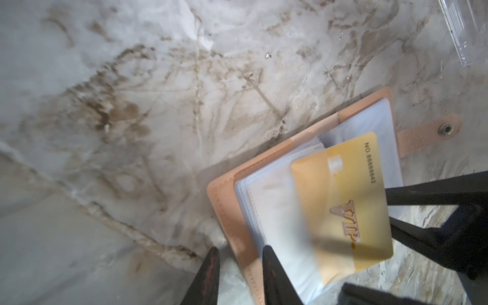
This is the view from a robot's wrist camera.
| longest extent of the gold card | 8 centimeters |
| grip width for the gold card | 5 centimeters |
| the gold card depth | 10 centimeters |
